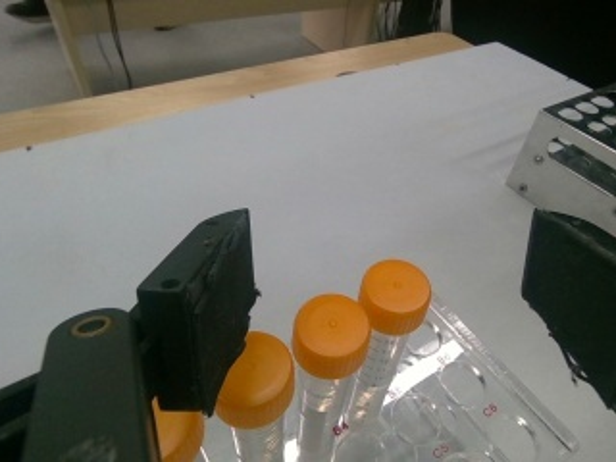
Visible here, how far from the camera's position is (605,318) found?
7.1cm

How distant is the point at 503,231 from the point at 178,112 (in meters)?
0.34

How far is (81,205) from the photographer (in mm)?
315

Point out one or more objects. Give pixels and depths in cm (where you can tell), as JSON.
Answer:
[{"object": "clear plastic rack", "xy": [478, 405]}, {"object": "perforated metal tube rack", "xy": [601, 145], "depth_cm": 27.3}]

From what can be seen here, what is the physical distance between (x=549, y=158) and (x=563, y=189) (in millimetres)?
26

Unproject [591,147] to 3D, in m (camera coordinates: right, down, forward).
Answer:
(0.202, -0.060, 0.279)

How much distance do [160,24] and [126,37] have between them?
0.92 metres

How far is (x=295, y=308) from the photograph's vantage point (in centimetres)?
25.7

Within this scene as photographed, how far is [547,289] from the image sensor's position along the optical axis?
0.09 m

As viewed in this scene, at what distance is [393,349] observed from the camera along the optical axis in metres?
0.13

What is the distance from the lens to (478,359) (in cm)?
15.9

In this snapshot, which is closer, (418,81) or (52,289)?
(52,289)

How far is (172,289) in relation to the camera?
6.6 centimetres

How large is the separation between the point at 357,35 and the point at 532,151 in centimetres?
167.6

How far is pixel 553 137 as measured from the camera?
0.986 ft

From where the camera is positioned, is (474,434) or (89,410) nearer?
(89,410)

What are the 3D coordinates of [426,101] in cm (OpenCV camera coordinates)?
(13.1, -14.4, 45.3)

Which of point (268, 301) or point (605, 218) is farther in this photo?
point (605, 218)
